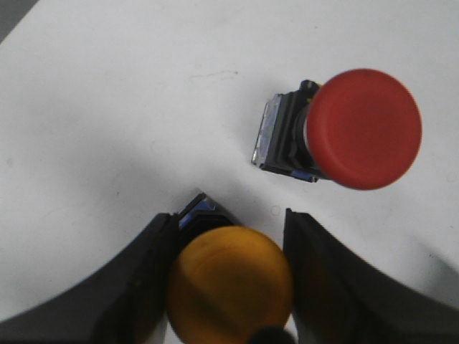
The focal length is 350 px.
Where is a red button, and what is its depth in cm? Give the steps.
Pixel: (363, 128)
Edge pixels: (363, 69), (363, 188)
Span in pixels = 188 - 69 = 119 px
True span ≈ 3.8 cm
Distance from the camera = focal length × true span / span in pixels = 350 × 3.8 / 119 = 11.2 cm
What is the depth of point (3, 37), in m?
0.162
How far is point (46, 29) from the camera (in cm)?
16.5
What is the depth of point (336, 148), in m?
0.108
